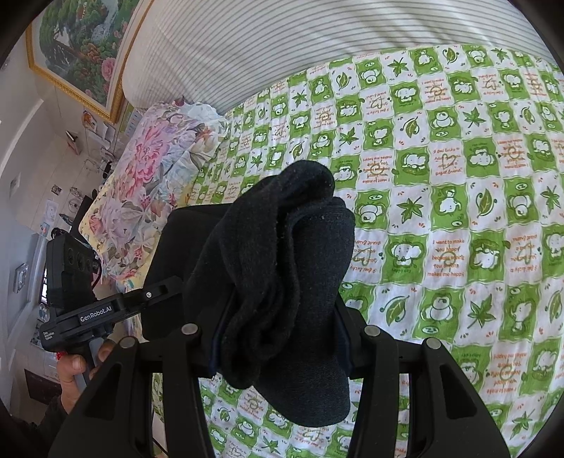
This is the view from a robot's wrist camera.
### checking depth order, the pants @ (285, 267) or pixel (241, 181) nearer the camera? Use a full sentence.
Out of the pants @ (285, 267) and pixel (241, 181), closest to the camera is the pants @ (285, 267).

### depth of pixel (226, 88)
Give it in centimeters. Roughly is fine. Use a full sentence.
Pixel (226, 88) appears at a camera distance of 37 centimeters.

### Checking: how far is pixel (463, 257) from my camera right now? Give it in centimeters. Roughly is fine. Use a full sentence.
The camera sees pixel (463, 257) at a depth of 13 centimeters.

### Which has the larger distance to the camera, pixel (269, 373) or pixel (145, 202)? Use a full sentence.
Measured from the camera, the farther of pixel (269, 373) and pixel (145, 202) is pixel (145, 202).

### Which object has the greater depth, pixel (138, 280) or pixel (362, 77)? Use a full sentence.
Checking pixel (138, 280) against pixel (362, 77), the farther from the camera turns out to be pixel (138, 280).

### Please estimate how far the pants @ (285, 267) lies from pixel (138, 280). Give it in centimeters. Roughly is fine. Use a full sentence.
As the crow flies, the pants @ (285, 267) to pixel (138, 280) is 45 centimeters.

